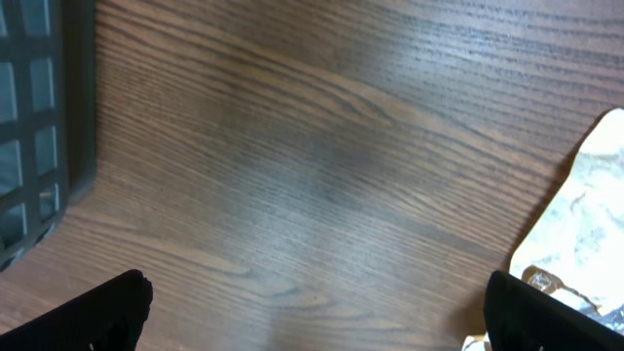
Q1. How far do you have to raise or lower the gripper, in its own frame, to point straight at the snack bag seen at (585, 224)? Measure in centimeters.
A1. In the gripper's own frame, the vertical correction needed to align with the snack bag seen at (585, 224) is 3.3cm down.

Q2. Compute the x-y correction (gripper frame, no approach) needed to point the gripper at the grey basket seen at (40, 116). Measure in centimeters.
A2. Move the gripper 13.9cm to the left and 2.9cm up.

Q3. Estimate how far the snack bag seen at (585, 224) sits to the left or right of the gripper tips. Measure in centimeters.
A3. Estimate: 15.9cm to the right.

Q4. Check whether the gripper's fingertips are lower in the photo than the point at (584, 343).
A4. No.

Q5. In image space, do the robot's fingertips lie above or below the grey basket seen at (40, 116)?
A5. In the 2D image, the robot's fingertips are below the grey basket seen at (40, 116).

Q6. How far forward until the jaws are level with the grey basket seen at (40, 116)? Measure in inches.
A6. The grey basket seen at (40, 116) is 3.4in ahead.

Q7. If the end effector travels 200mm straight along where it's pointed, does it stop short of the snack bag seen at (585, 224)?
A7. no

